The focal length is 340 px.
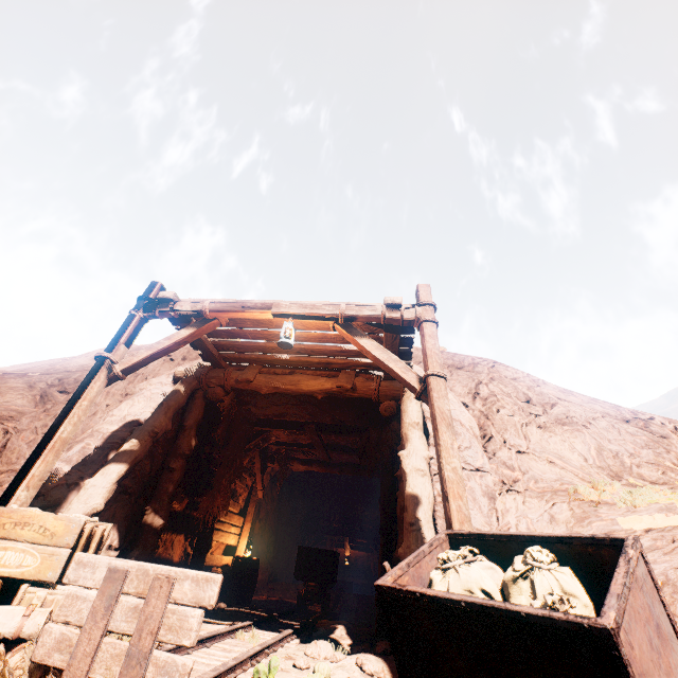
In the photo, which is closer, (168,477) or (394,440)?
(168,477)

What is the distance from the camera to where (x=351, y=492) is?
655 inches

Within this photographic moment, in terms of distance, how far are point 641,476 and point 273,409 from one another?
7443 mm

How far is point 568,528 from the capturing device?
4.12m

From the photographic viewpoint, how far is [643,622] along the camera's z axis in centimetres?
180

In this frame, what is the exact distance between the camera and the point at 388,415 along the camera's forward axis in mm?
6852

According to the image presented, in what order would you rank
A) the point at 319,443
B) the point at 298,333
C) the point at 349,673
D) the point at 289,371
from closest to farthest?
the point at 349,673 → the point at 298,333 → the point at 289,371 → the point at 319,443

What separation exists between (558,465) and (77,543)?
6.70m

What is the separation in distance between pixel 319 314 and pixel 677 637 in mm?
4504

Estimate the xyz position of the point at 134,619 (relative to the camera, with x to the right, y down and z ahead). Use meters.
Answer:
(-1.40, 1.91, 2.31)

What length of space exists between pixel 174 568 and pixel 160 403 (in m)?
4.91

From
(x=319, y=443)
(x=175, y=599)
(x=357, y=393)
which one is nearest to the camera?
(x=175, y=599)

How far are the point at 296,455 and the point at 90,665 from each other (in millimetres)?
10170

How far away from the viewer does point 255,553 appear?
12438mm

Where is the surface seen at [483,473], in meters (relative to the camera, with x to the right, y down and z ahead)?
(2.29, 2.12, 5.37)

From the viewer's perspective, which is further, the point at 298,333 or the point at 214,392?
the point at 214,392

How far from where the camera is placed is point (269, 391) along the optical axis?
7234mm

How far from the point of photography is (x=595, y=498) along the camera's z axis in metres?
4.53

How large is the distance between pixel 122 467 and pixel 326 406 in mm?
4288

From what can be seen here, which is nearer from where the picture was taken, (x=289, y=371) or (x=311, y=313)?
(x=311, y=313)

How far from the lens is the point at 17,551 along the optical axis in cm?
358

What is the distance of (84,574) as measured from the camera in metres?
2.49

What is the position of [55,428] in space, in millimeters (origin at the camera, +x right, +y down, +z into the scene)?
(-3873, 1223, 4633)
